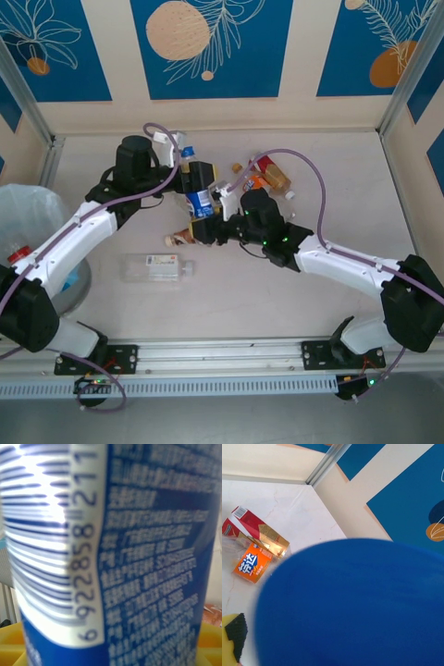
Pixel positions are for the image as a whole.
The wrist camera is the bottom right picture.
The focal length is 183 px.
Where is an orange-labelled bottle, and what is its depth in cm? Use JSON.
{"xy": [251, 564], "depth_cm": 33.7}
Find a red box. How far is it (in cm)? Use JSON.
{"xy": [245, 525], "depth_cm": 37.2}
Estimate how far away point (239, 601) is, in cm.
35.0
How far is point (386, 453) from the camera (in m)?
0.620
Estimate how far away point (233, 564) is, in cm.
37.6
